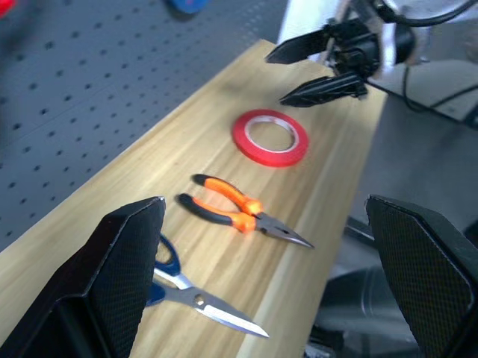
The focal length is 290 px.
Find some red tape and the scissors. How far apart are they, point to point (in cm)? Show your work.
Red tape: at (271, 158), depth ≈ 38.6 cm
Scissors: at (251, 219), depth ≈ 32.1 cm
Gap across the image ≈ 7.8 cm
Depth gap = 38.6 - 32.1 = 6.5 cm
Straight-line distance = √(gap across the image² + depth gap²) = √(7.8² + 6.5²) = 10.2 cm
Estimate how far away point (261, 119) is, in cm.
44.1
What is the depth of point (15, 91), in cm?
22.0
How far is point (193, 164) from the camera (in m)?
0.37
